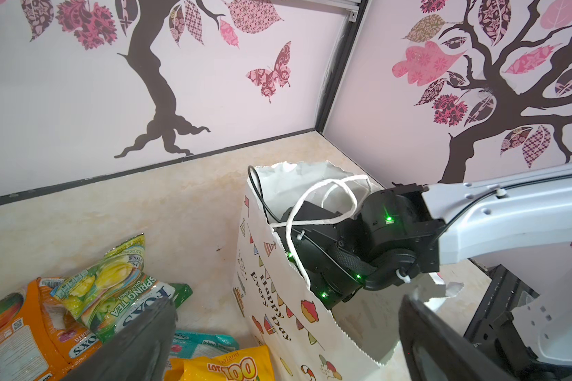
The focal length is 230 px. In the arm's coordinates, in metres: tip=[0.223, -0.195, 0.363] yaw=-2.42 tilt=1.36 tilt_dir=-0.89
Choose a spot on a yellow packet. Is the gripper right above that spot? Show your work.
Yellow packet: at (238, 372)
Where the gripper would land: below the picture
Error right in the picture ≈ -0.006 m
Error up in the picture ≈ 0.042 m
Picture right, in the arm's axes = (cos(yaw), sin(yaw)) = (cos(-2.42), sin(-2.42)) = (-0.751, -0.661)
Picture up, in the arm's axes = (-sin(yaw), cos(yaw)) = (0.661, -0.751)
Move = error right * picture right + error up * picture up = -0.006 * (-0.751, -0.661) + 0.042 * (0.661, -0.751) = (0.032, -0.028) m
New position = tip + move = (0.223, -0.195) + (0.032, -0.028) = (0.255, -0.223) m
Length of the move = sqrt(0.032^2 + (-0.028)^2) = 0.043 m
Lined up (within 0.02 m)? 0.043 >= 0.02, so no
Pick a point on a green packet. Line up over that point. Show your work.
Green packet: at (105, 295)
Where the gripper would land: below the picture
Error right in the picture ≈ -0.210 m
Error up in the picture ≈ 0.122 m
Picture right, in the arm's axes = (cos(yaw), sin(yaw)) = (cos(-2.42), sin(-2.42)) = (-0.751, -0.661)
Picture up, in the arm's axes = (-sin(yaw), cos(yaw)) = (0.661, -0.751)
Move = error right * picture right + error up * picture up = -0.210 * (-0.751, -0.661) + 0.122 * (0.661, -0.751) = (0.238, 0.047) m
New position = tip + move = (0.223, -0.195) + (0.238, 0.047) = (0.461, -0.148) m
Length of the move = sqrt(0.238^2 + 0.047^2) = 0.243 m
Lined up to begin with (within 0.02 m)? 0.243 >= 0.02, so no
